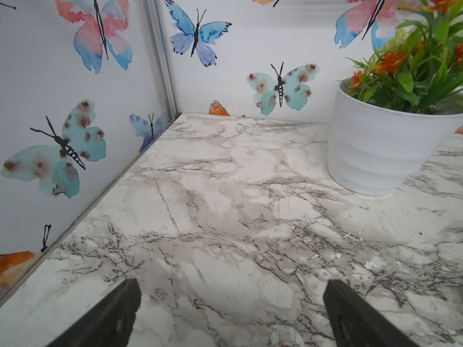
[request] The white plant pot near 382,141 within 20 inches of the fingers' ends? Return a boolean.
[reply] True
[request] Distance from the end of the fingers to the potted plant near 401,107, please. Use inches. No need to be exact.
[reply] About 9 inches straight-line.
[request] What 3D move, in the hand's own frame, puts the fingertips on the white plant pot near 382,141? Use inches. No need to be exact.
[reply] It's 6 inches right, 1 inch up and 5 inches forward.
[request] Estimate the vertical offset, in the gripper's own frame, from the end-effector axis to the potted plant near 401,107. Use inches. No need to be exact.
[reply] The up/down move of the end effector in its own frame that lines it up with the potted plant near 401,107 is 2 inches up.
